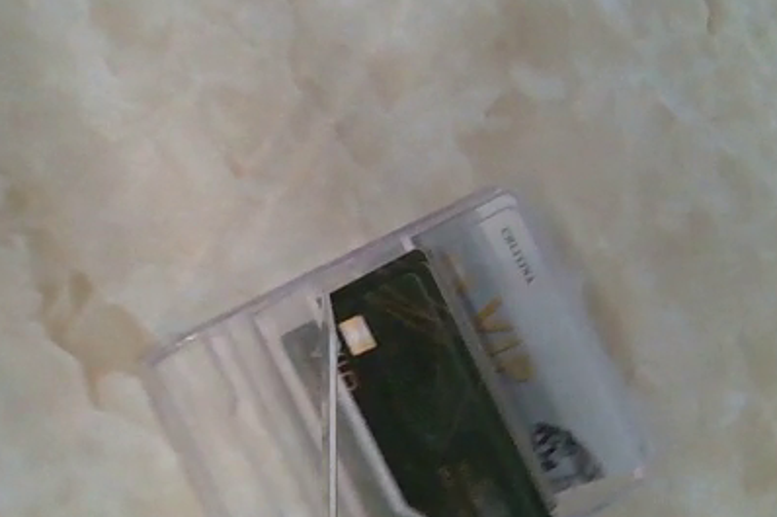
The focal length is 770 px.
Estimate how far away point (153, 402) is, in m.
0.257
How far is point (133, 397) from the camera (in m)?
0.257
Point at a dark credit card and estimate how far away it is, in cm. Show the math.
Location: (438, 400)
Edges: (376, 441), (488, 386)
Apparent span = √((488 − 376)² + (441 − 386)²) = 125 px
Actual span ≈ 3.7 cm
Distance = focal length × actual span / apparent span = 770 × 3.7 / 125 = 22.8 cm
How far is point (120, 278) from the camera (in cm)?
26.2
